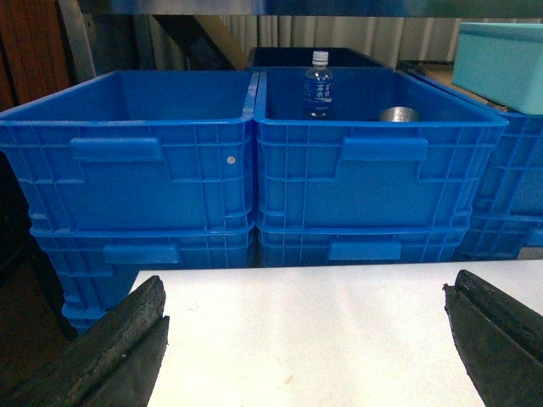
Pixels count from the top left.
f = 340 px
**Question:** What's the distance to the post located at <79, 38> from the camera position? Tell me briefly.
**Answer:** The z-distance from the camera to the post located at <79, 38> is 0.734 m.

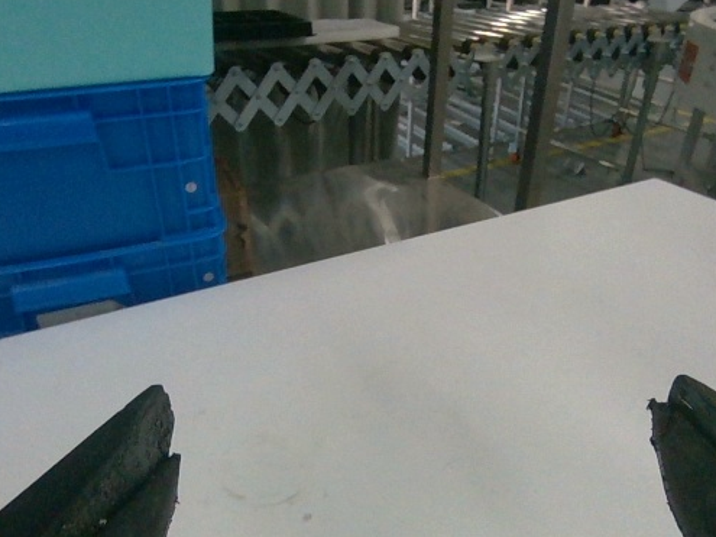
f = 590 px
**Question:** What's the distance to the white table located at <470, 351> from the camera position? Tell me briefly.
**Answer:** The z-distance from the camera to the white table located at <470, 351> is 0.541 m.

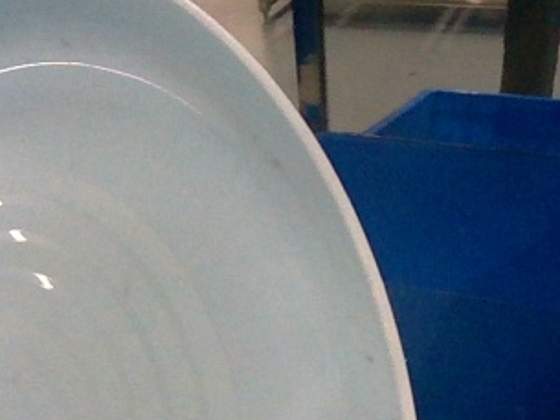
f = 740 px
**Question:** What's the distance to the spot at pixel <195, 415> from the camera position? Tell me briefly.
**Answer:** The z-distance from the camera to the spot at pixel <195, 415> is 0.114 m.

